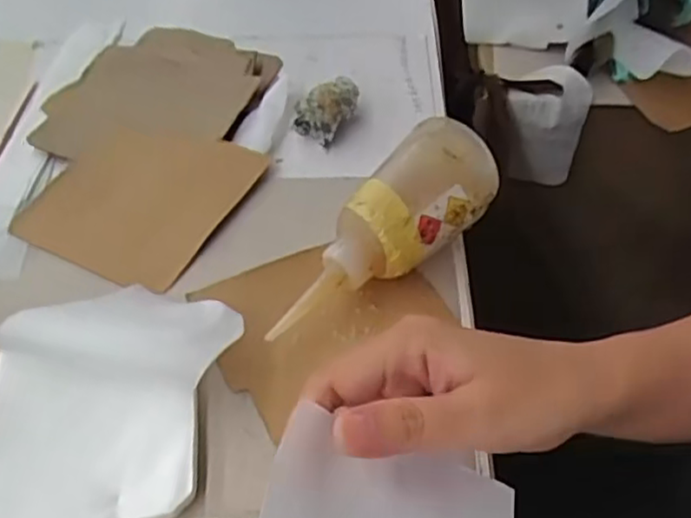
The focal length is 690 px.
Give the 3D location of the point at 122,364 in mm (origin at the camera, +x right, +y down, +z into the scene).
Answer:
(-119, 58, 374)

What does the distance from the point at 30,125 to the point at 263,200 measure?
0.188m

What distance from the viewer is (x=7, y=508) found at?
34.2cm

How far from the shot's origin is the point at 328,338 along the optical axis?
401 millimetres

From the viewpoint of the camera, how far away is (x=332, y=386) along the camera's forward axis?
266 mm

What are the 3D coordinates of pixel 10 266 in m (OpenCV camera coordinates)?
(-0.212, 0.006, 0.452)

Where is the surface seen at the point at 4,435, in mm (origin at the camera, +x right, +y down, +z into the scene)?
(-179, 94, 367)

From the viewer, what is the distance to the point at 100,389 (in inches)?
14.59

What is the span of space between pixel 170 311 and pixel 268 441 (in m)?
0.096

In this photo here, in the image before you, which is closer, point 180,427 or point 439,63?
point 180,427

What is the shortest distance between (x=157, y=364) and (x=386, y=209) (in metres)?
0.153

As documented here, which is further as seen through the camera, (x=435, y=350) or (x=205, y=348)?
(x=205, y=348)

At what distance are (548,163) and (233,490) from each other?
415 millimetres

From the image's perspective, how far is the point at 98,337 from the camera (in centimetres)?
38.3

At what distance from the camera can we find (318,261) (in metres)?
0.425

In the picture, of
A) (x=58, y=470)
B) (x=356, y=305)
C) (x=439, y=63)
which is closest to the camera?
(x=58, y=470)

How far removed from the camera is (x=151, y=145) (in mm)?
513

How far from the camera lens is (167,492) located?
1.112 feet

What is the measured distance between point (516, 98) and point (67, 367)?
41.5 centimetres

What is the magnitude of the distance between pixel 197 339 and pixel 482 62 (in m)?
0.434

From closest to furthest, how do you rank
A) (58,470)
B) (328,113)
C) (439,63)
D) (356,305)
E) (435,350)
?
1. (435,350)
2. (58,470)
3. (356,305)
4. (328,113)
5. (439,63)

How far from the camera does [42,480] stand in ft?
1.147

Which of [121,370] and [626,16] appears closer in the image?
[121,370]
